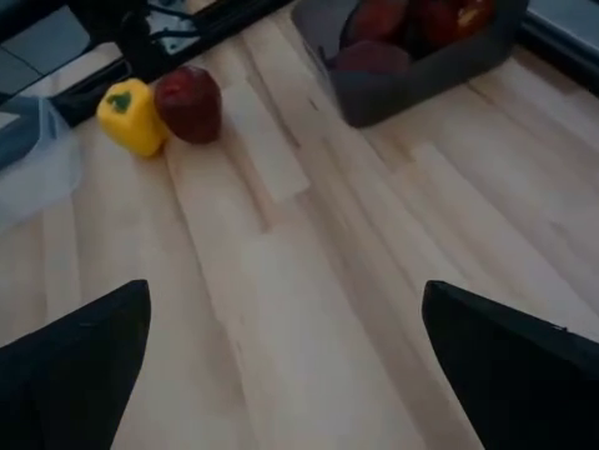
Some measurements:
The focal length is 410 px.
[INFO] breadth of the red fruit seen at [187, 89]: 3 in.
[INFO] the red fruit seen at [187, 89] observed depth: 17 in.
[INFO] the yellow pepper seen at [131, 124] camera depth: 18 in.
